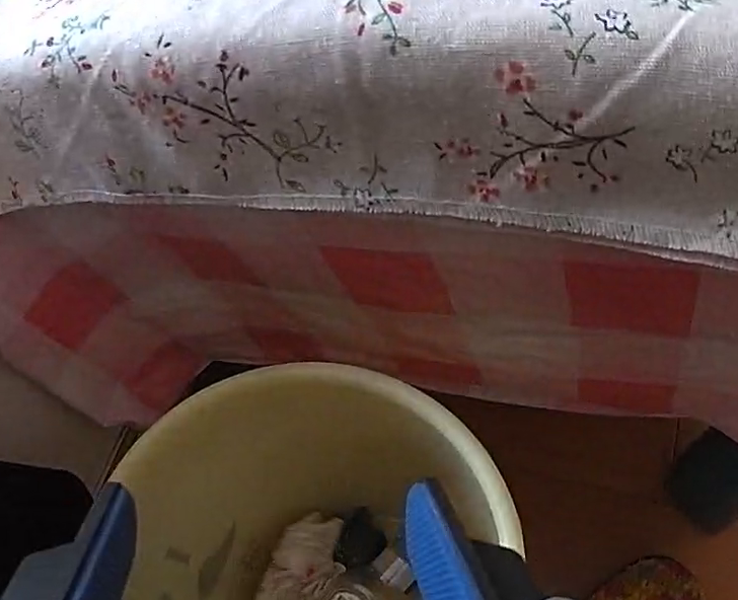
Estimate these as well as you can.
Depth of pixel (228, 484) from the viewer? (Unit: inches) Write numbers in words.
Fifteen inches
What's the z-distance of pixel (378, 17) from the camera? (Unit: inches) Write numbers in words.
Seven inches
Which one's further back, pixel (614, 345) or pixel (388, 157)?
Pixel (614, 345)
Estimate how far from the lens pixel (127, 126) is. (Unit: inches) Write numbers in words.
Nine inches
